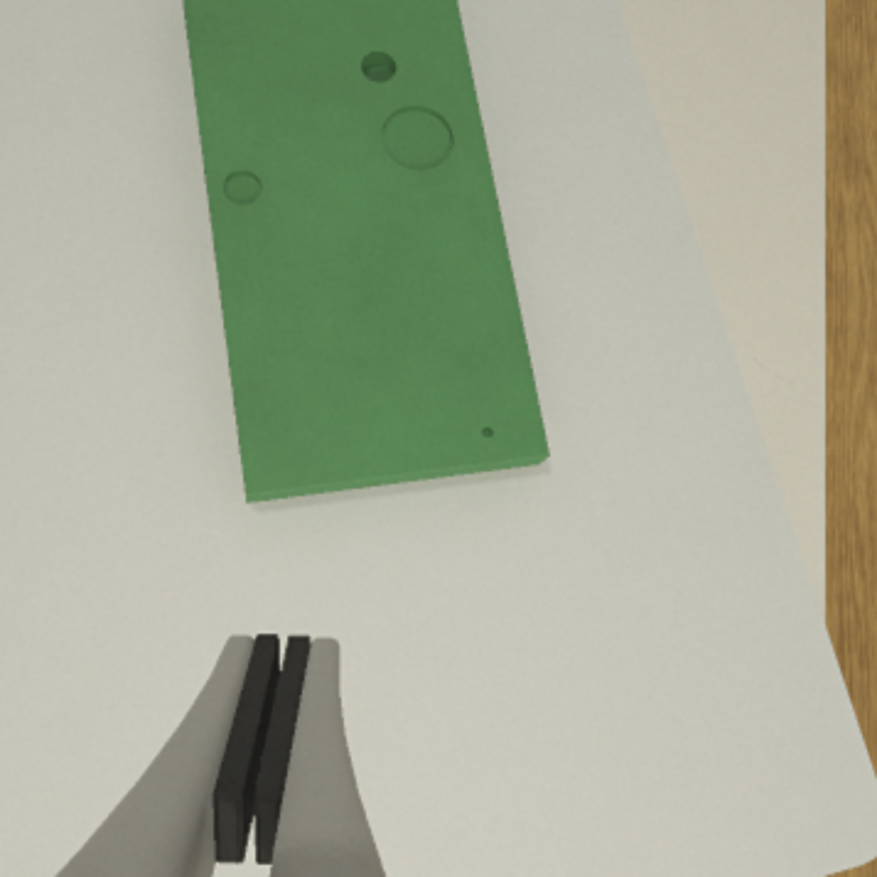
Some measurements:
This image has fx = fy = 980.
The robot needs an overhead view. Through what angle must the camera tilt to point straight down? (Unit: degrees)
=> Roughly 18°.
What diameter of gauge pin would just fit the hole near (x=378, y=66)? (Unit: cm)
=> Roughly 1.4 cm.
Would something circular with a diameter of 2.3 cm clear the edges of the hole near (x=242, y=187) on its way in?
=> No.
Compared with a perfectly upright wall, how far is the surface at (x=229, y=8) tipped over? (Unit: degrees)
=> Roughly 90°.
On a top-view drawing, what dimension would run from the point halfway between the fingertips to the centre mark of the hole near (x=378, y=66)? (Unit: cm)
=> Roughly 23.7 cm.
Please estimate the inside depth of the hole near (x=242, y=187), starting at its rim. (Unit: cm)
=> Roughly 0.3 cm.
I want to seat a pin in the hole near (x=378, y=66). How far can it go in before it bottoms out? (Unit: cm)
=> Roughly 0.8 cm.
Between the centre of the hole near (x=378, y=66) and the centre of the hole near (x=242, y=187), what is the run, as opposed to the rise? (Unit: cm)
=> Roughly 7.6 cm.
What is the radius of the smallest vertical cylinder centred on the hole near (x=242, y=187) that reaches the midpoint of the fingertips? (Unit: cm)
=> Roughly 17.9 cm.
